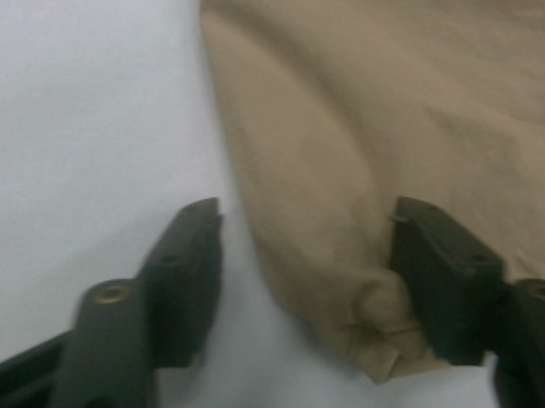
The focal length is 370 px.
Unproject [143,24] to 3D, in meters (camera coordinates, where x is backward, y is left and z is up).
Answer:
(-0.140, 0.049, 0.068)

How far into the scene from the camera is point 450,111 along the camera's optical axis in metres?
0.126

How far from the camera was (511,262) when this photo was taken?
0.108m

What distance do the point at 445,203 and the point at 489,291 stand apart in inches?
1.88

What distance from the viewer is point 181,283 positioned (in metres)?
0.066

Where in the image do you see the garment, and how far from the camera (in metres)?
(423, 111), 0.121 metres

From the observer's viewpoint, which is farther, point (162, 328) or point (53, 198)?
point (53, 198)

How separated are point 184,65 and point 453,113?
3.82 inches

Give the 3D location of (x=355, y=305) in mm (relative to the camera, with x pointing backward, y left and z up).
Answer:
(-89, -20, -24)

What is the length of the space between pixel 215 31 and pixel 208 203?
0.065m

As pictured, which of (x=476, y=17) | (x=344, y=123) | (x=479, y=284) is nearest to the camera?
(x=479, y=284)

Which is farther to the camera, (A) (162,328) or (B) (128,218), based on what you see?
(B) (128,218)

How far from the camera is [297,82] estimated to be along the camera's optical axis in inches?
4.69

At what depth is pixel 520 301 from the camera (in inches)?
2.46

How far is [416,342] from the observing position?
0.087 metres

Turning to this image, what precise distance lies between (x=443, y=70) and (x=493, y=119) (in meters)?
0.027

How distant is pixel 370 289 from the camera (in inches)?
3.51

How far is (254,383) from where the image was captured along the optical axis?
0.326 feet
